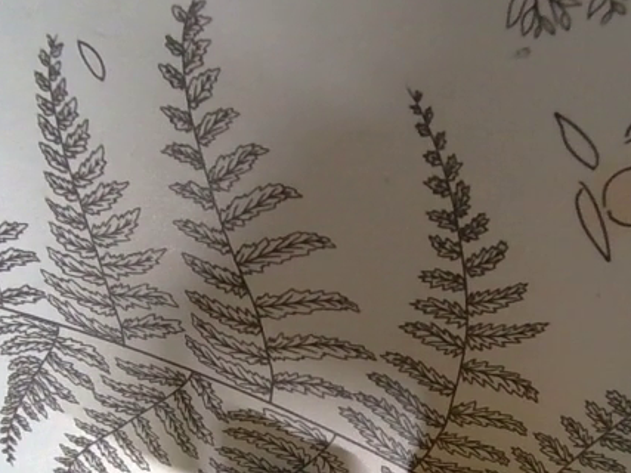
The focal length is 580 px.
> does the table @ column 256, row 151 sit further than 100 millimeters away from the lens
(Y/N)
N
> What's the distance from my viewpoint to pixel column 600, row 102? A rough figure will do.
approximately 66 millimeters
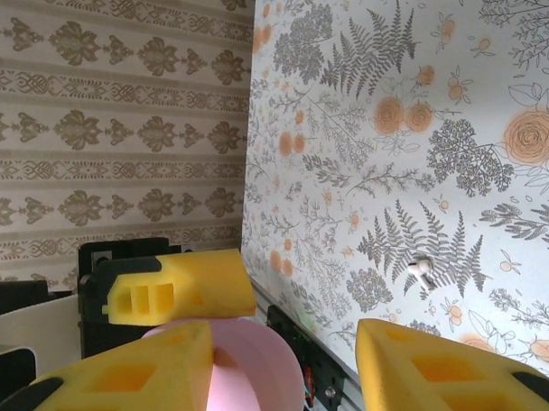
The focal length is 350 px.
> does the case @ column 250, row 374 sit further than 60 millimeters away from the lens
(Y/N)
Y
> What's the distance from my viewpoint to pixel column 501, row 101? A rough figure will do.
approximately 277 millimeters
